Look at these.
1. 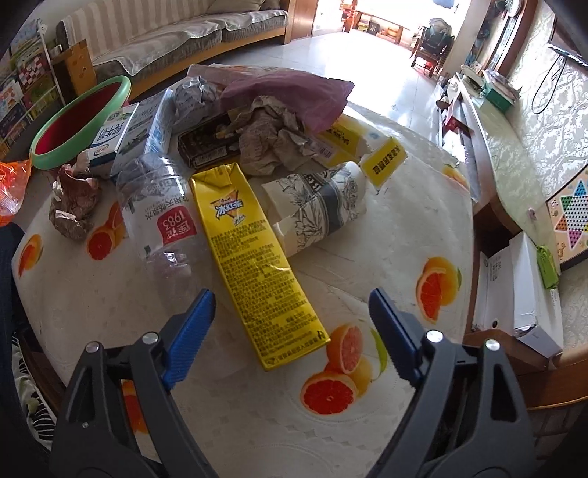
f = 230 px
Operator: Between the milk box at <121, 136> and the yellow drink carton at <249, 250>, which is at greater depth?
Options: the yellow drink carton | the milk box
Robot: the milk box
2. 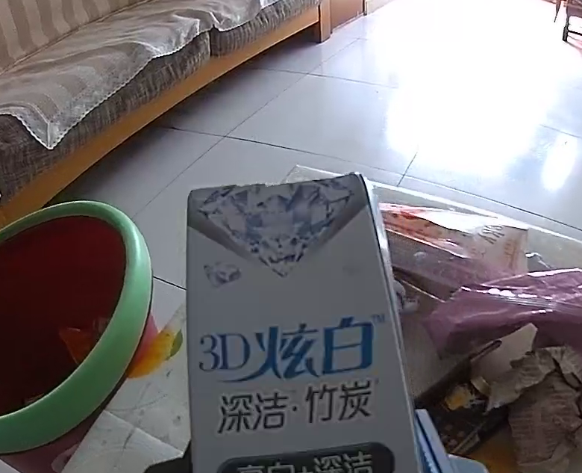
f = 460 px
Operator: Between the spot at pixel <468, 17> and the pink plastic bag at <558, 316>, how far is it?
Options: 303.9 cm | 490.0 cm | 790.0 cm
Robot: 303.9 cm
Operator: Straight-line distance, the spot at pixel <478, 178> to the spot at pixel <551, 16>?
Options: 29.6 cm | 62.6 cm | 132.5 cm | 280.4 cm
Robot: 280.4 cm
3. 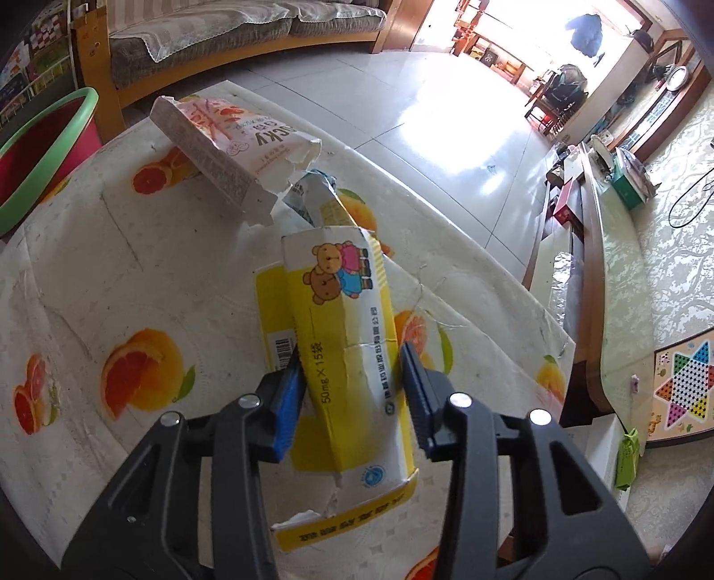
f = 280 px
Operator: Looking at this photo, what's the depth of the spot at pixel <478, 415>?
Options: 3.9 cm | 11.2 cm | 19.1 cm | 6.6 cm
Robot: 6.6 cm
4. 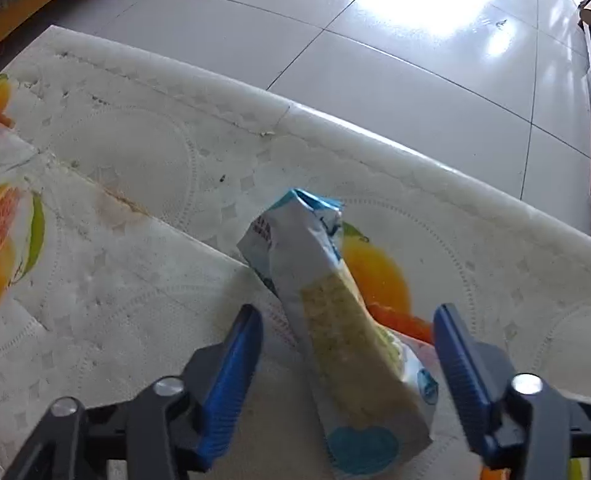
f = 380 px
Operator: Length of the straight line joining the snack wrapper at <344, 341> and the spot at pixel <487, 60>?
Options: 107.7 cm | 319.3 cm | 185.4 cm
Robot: 107.7 cm
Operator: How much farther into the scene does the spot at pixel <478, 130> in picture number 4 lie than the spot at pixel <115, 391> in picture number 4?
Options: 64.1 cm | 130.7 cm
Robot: 64.1 cm
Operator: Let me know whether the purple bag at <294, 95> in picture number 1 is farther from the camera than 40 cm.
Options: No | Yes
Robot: No
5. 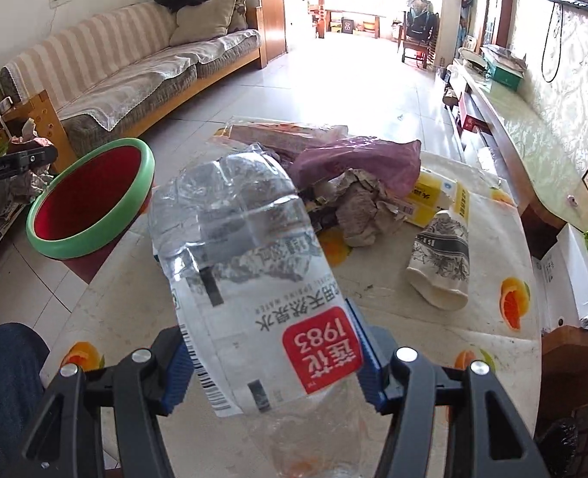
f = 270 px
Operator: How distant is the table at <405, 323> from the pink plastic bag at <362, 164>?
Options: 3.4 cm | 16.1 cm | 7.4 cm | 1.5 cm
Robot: 16.1 cm
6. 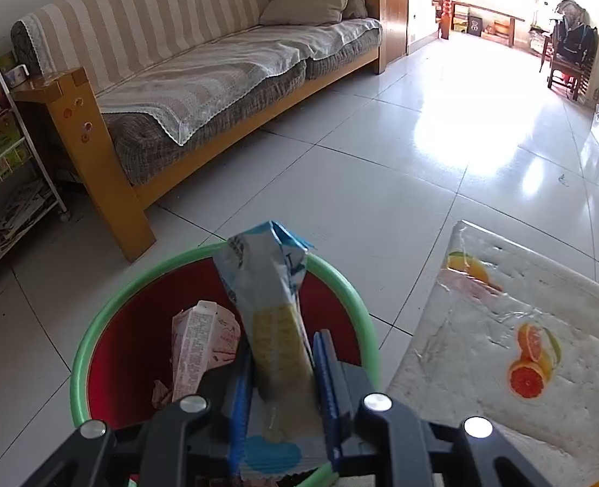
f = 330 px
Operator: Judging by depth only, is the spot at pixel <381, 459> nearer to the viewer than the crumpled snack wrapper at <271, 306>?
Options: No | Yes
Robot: Yes
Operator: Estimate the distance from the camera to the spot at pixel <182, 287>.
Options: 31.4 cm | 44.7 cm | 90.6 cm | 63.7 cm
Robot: 31.4 cm
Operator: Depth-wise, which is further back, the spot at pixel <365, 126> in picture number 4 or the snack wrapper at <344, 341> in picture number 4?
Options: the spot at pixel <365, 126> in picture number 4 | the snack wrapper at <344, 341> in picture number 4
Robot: the spot at pixel <365, 126> in picture number 4
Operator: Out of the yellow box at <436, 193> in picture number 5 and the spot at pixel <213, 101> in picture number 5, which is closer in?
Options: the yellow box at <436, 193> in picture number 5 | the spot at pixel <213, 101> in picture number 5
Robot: the yellow box at <436, 193> in picture number 5
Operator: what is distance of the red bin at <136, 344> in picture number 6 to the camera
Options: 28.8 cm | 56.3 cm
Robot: 28.8 cm
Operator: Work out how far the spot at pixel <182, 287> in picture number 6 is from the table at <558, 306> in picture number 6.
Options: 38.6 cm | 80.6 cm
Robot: 38.6 cm
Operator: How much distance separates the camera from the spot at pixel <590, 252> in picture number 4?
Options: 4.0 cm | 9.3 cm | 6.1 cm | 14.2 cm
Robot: 14.2 cm
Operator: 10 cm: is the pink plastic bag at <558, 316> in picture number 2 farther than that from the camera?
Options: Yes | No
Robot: Yes
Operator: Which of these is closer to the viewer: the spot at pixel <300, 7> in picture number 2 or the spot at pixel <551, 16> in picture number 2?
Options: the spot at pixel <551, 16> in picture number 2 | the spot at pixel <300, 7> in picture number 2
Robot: the spot at pixel <300, 7> in picture number 2
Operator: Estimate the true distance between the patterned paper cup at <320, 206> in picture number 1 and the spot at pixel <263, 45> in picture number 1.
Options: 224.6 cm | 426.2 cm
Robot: 224.6 cm
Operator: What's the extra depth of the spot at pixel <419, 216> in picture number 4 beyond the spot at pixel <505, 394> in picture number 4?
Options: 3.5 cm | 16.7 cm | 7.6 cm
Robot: 7.6 cm
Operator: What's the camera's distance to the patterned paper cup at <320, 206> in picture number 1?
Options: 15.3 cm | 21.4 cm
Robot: 15.3 cm
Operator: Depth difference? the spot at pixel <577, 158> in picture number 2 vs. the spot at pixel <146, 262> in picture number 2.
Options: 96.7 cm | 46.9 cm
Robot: 96.7 cm
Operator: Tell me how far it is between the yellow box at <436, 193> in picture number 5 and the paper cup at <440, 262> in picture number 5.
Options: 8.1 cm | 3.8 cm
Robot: 8.1 cm
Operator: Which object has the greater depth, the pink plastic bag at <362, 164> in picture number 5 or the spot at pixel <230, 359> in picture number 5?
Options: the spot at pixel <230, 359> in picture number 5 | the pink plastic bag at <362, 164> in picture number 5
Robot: the pink plastic bag at <362, 164> in picture number 5
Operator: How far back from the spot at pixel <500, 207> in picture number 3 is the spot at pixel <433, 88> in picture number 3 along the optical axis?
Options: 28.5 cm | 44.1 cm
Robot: 44.1 cm
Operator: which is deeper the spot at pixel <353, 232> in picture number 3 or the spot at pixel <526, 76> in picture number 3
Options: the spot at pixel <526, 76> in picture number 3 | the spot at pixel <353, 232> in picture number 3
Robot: the spot at pixel <526, 76> in picture number 3
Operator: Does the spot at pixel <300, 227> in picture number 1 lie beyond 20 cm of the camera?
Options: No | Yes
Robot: No
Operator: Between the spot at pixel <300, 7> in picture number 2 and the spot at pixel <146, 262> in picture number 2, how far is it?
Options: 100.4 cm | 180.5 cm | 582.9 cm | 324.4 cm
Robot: 180.5 cm
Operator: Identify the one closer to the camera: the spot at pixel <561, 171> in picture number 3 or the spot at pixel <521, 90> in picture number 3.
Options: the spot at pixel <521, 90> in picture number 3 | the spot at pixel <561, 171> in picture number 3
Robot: the spot at pixel <561, 171> in picture number 3
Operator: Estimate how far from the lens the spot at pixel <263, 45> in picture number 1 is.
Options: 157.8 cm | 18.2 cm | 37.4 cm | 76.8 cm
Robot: 157.8 cm
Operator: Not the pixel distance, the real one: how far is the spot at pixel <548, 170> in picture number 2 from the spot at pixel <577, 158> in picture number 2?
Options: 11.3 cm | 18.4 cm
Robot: 18.4 cm
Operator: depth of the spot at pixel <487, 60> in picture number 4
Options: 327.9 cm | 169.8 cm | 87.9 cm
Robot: 87.9 cm
